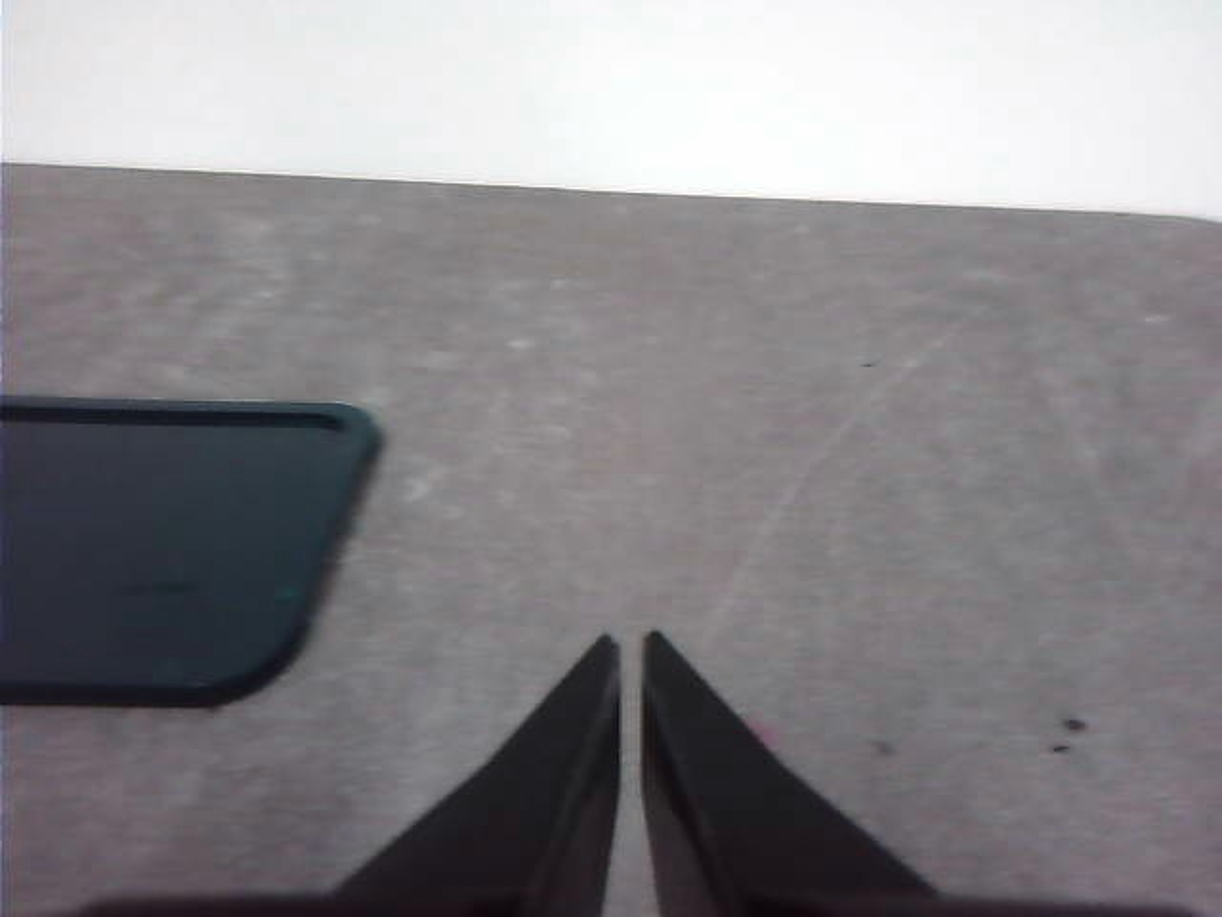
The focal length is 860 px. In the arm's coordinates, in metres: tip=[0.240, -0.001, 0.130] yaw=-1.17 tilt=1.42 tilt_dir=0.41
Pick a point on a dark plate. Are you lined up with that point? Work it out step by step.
Dark plate: pixel (151, 554)
Where the gripper would land if lowered vertically: below the image
Offset right in the image ≈ -0.168 m
Offset up in the image ≈ 0.152 m
Image right, in the arm's axes = (cos(yaw), sin(yaw)) = (cos(-1.17), sin(-1.17)) = (0.390, -0.921)
Image up, in the arm's axes = (-sin(yaw), cos(yaw)) = (0.921, 0.390)
Move = offset right · image right + offset up · image up = -0.168 · (0.390, -0.921) + 0.152 · (0.921, 0.390) = (0.074, 0.214) m
Target = tip + move = (0.240, -0.001) + (0.074, 0.214) = (0.314, 0.213) m
Distance to move = √(0.074² + 0.214²) = 0.226 m
Lined up (within 0.02 m)? 0.226 ≥ 0.02, so no
